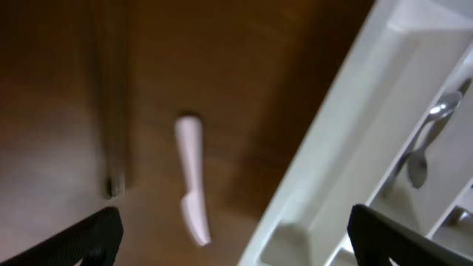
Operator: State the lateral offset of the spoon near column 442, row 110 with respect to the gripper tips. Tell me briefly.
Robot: Around 228 mm to the right.
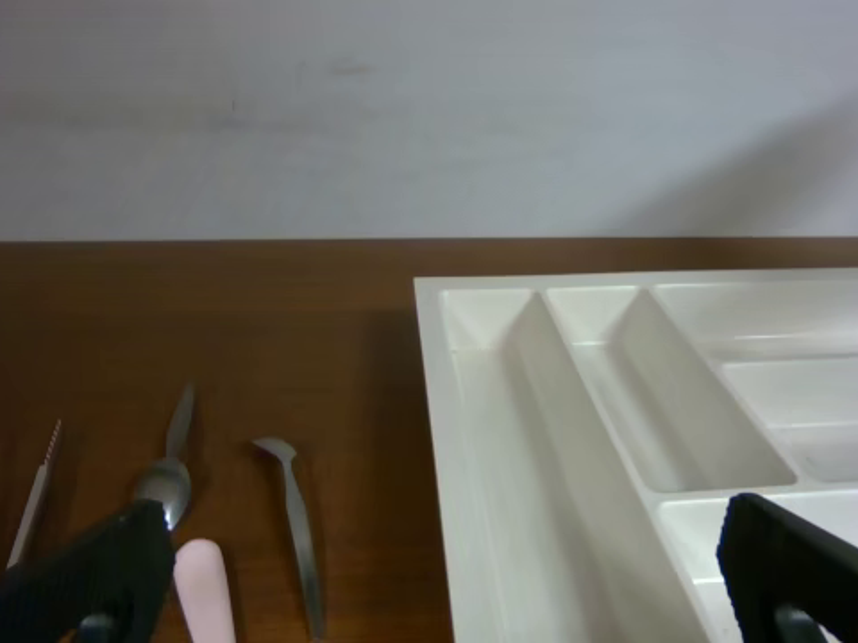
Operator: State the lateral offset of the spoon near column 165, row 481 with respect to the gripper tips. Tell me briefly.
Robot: Around 152 mm to the left.
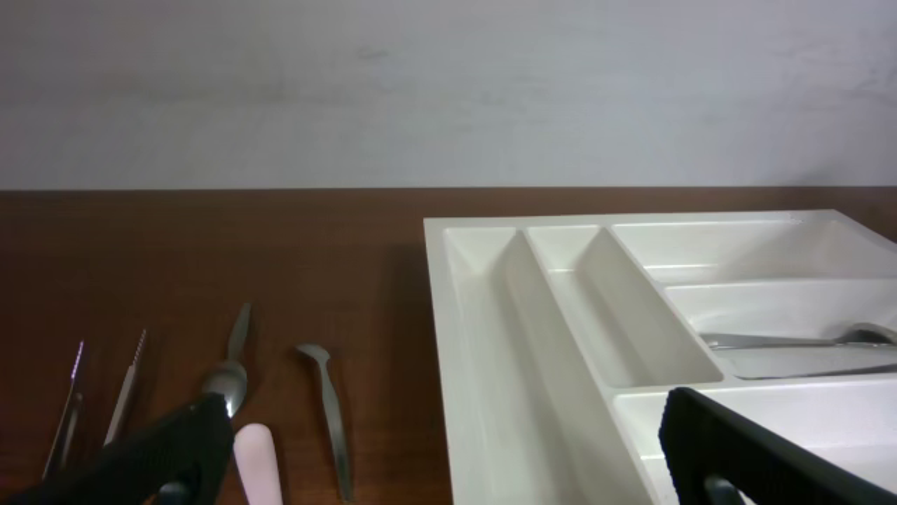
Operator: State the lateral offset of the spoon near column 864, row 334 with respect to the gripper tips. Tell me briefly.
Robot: Around 343 mm to the right.
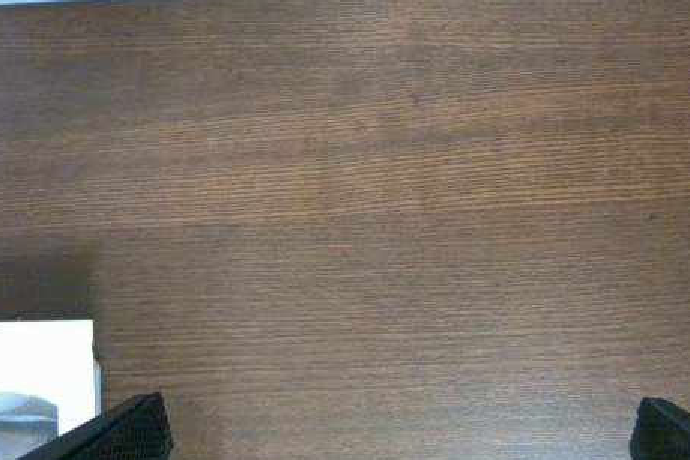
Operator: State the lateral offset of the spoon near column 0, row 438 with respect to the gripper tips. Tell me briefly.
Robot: Around 230 mm to the left.
